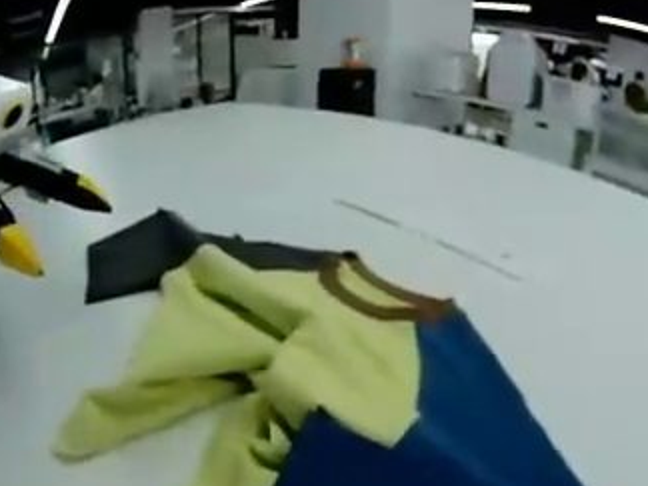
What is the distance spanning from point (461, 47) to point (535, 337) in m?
3.373

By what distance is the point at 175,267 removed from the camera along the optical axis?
1.345ft

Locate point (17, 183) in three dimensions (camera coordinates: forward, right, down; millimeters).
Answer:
(320, -287, -71)

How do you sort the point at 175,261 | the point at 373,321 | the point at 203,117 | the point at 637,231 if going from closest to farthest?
the point at 373,321 → the point at 175,261 → the point at 637,231 → the point at 203,117

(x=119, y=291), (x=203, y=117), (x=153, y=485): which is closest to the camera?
(x=153, y=485)

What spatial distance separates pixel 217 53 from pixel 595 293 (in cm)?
615.5

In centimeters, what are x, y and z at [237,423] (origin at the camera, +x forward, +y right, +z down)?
(23.1, -5.3, 10.4)

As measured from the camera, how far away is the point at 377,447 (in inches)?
6.76

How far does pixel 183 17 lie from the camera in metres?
5.254

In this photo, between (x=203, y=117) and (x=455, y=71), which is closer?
(x=203, y=117)

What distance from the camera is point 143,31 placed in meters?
5.067

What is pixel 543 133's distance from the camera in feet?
6.829

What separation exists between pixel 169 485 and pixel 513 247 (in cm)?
42.9

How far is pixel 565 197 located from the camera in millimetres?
659

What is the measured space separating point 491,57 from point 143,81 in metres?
4.758

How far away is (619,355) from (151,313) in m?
0.404

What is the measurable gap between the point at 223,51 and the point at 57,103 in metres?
2.403

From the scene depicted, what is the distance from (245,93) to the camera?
2499 mm

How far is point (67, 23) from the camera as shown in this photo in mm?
4491

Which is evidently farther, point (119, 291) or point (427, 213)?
point (427, 213)

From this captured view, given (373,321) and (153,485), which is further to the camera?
(373,321)

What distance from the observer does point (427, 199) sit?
608 millimetres

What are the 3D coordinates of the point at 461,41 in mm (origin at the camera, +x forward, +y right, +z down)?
(3059, 1052, -1696)
